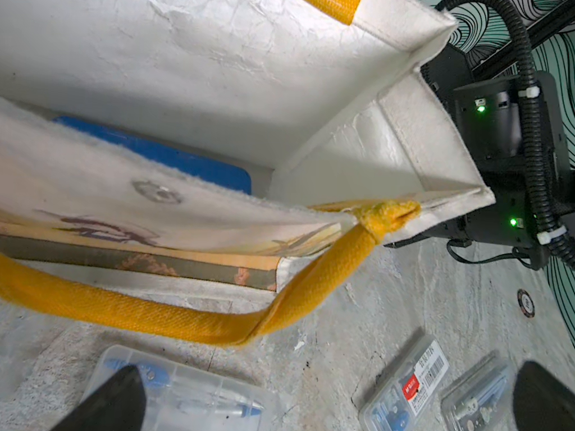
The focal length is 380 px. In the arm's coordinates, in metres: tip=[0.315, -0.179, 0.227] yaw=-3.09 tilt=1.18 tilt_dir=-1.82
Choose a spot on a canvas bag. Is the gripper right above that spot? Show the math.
Canvas bag: at (129, 7)
Going straight down, the gripper lands at: (127, 417)
Gap right in the image ≈ -0.078 m
Gap up in the image ≈ 0.160 m
Image right, in the arm's axes = (cos(yaw), sin(yaw)) = (cos(-3.09), sin(-3.09)) = (-0.999, -0.052)
Image up, in the arm's axes = (-sin(yaw), cos(yaw)) = (0.052, -0.999)
Move = gap right · image right + gap up · image up = -0.078 · (-0.999, -0.052) + 0.160 · (0.052, -0.999) = (0.086, -0.156) m
New position = tip + move = (0.315, -0.179) + (0.086, -0.156) = (0.401, -0.335) m
Length of the move = √(0.086² + (-0.156)²) = 0.178 m
Lined up (within 0.02 m)? 0.178 ≥ 0.02, so no
